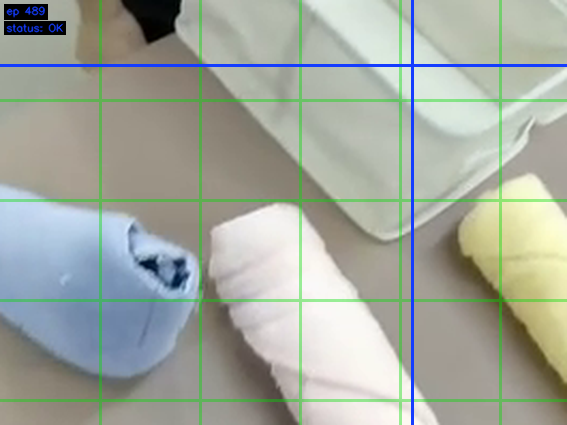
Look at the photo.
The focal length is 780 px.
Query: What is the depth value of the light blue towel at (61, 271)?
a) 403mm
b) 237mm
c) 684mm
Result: a) 403mm
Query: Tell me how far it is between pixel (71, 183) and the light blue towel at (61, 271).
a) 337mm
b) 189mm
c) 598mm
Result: b) 189mm
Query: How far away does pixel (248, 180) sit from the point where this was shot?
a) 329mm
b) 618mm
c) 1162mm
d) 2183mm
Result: b) 618mm
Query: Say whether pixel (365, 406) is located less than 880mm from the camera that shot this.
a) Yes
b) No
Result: a) Yes
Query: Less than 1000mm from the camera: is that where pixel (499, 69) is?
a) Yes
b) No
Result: a) Yes
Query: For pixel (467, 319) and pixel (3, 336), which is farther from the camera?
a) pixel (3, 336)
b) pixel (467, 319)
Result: b) pixel (467, 319)
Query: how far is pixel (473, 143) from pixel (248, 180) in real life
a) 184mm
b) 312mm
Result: a) 184mm
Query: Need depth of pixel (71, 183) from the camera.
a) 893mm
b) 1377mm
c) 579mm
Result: c) 579mm
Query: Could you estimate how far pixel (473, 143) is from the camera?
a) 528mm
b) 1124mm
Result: a) 528mm
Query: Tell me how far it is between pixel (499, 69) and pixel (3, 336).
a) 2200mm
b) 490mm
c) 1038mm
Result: b) 490mm
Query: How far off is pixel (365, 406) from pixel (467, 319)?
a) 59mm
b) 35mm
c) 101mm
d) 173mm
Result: d) 173mm
